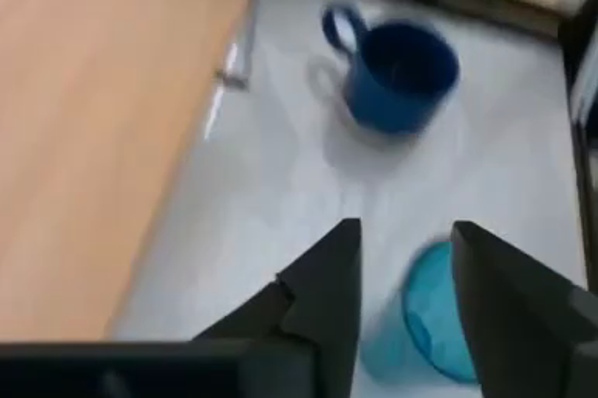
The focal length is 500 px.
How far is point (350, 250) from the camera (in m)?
0.088
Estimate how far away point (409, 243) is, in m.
0.487
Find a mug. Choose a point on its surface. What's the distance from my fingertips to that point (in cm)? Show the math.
Where the fingertips would meet: pixel (410, 240), depth: about 11.0 cm
Mug: pixel (388, 107), depth: about 48.5 cm
Forward = object depth - fingertip depth = 48.5 - 11.0 = 37.5 cm
Right of the fingertips: about 1.3 cm
Down from the fingertips: about -6.3 cm
Distance = sqrt(forward^2 + right^2 + down^2) = sqrt(37.5^2 + 1.3^2 + (-6.3)^2) = 38.0 cm
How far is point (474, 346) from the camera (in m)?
0.090
